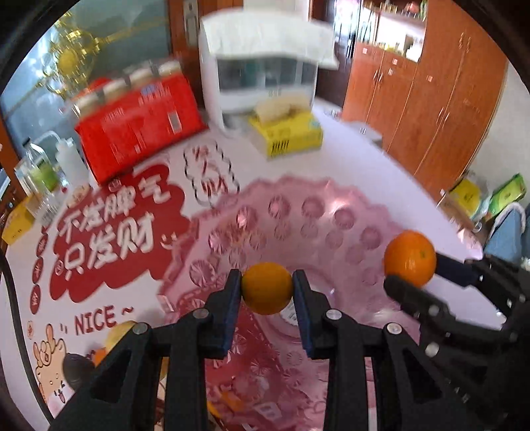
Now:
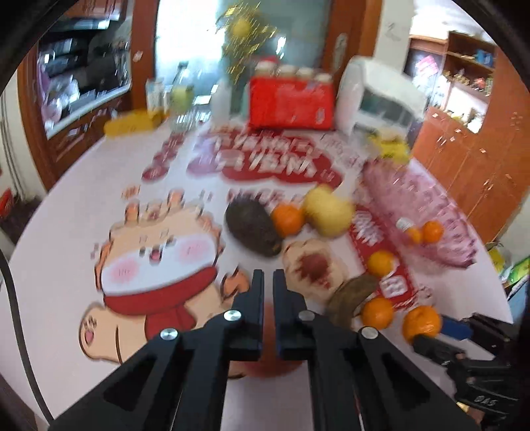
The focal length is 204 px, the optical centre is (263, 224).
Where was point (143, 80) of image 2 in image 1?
[12, 168]
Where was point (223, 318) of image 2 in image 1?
on the gripper
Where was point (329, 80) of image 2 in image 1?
[174, 69]
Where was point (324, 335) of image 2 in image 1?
on the gripper
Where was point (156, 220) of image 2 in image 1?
[49, 363]
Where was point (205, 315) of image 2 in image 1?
out of view
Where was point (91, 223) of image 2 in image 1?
out of view
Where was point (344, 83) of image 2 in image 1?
[200, 60]
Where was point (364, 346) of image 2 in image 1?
on the gripper
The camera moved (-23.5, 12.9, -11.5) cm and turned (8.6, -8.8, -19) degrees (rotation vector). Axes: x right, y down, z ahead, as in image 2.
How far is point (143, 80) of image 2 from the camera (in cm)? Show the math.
Match in image 1: (12, 168)
Lens distortion: too large to triangulate
Estimated depth ≈ 48.8 cm
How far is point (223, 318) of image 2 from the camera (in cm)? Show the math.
Match in image 1: it moves with the camera, so can't triangulate
Estimated depth ≈ 8.0 cm
